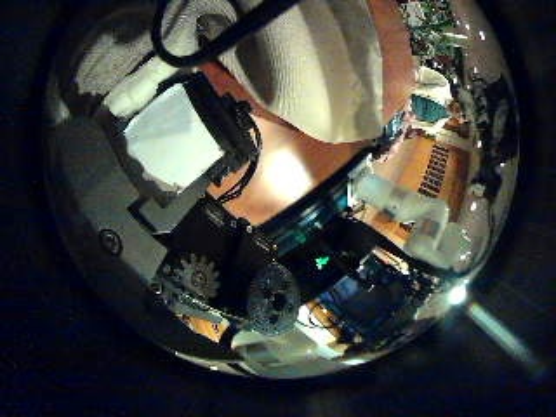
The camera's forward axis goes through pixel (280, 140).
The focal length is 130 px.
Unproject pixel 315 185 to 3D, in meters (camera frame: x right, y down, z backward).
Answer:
(0.059, 0.074, -0.210)

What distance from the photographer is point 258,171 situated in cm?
15.4

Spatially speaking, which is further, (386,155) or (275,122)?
(386,155)

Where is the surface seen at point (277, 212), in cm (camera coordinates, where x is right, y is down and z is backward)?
(-0.4, 11.2, -18.7)

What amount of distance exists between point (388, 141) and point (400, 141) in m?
0.085

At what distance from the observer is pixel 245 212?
0.530 feet

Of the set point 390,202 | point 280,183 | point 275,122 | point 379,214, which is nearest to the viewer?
point 275,122

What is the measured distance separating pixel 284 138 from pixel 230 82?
0.285 ft

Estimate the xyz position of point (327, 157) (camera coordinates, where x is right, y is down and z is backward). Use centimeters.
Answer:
(7.7, 2.7, -20.5)

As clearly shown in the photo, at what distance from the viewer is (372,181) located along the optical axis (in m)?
0.331

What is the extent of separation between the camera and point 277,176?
0.555 ft

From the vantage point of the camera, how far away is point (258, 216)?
0.172 metres

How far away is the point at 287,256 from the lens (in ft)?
1.097

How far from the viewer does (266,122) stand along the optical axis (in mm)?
144

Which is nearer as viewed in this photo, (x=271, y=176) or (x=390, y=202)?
(x=271, y=176)

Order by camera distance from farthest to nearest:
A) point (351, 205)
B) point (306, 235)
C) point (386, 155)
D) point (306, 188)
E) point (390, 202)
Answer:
point (386, 155) → point (351, 205) → point (306, 235) → point (390, 202) → point (306, 188)

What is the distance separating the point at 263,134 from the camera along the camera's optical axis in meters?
0.146

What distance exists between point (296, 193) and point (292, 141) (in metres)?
0.086

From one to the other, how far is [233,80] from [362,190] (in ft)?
1.398

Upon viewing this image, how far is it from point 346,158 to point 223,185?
0.215m

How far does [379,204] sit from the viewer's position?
0.953 feet

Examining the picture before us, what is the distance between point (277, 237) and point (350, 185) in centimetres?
25.6

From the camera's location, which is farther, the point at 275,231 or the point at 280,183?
the point at 275,231
